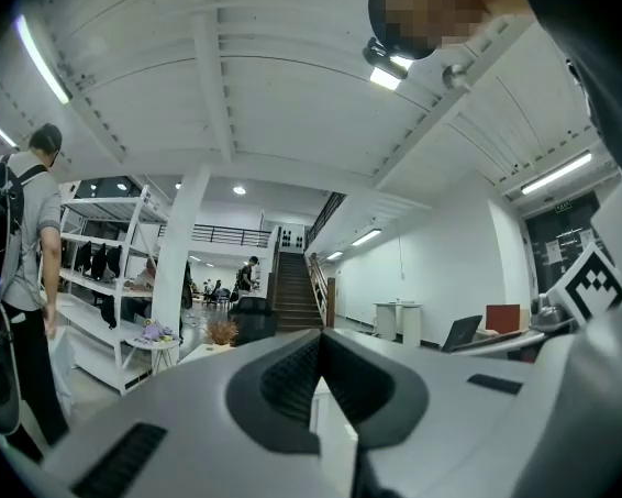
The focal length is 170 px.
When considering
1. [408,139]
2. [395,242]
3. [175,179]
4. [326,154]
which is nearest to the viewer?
[408,139]

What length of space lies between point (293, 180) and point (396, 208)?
6.660 ft

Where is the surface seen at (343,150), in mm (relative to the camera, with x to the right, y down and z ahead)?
(369, -1158, 1739)

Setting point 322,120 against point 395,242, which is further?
point 395,242

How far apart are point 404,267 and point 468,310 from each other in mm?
1469

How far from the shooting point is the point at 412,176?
1965 mm

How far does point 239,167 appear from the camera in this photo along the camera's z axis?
1.809 metres

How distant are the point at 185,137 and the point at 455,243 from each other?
12.692 feet

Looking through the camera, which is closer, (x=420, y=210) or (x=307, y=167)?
(x=307, y=167)

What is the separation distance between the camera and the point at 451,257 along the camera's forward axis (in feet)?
6.533

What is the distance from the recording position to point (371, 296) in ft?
13.238

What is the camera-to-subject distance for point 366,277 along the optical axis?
4.388 meters

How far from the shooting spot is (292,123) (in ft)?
4.741

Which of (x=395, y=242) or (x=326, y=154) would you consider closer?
(x=326, y=154)

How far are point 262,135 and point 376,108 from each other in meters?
1.214

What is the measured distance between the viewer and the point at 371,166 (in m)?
1.938

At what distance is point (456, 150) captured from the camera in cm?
135.2

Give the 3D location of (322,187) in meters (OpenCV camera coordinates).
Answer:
(0.151, -0.831, 2.142)

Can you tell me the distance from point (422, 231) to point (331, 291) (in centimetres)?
220.7

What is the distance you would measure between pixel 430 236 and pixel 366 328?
2.750 metres

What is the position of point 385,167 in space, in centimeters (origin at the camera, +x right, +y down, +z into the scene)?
(92.1, -102.6, 183.6)

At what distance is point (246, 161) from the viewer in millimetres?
1835

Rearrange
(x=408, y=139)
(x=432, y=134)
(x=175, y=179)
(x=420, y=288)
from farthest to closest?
(x=175, y=179) > (x=420, y=288) > (x=408, y=139) > (x=432, y=134)
